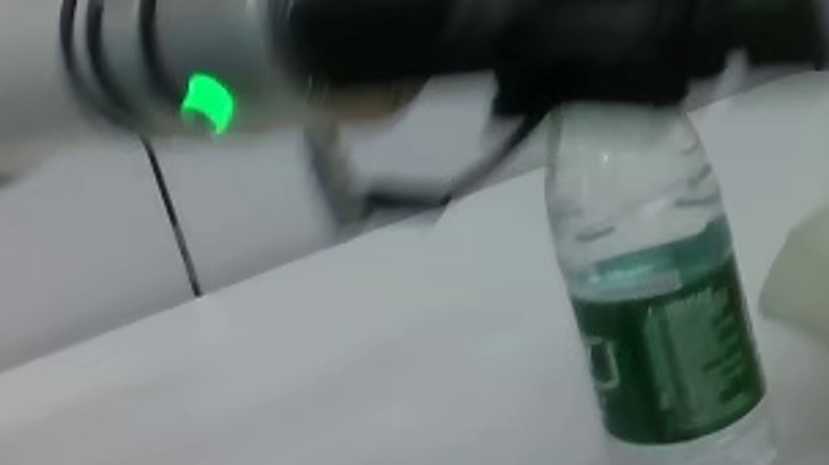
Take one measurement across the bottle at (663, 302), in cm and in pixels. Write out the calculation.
True span ≈ 5.8 cm
Endpoints: (577, 326), (741, 281)
Span in the image = √((741 - 577)² + (326 - 281)²) = 170 px
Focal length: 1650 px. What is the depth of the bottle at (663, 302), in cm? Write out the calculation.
Distance from the camera = focal length · true span / span in the image = 1650 · 5.8 / 170 = 56.3 cm
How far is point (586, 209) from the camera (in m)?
0.549
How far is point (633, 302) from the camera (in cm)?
54.8
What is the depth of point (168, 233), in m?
0.909
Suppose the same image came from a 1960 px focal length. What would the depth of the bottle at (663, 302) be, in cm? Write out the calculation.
Distance from the camera = focal length · true span / span in the image = 1960 · 5.8 / 170 = 66.9 cm
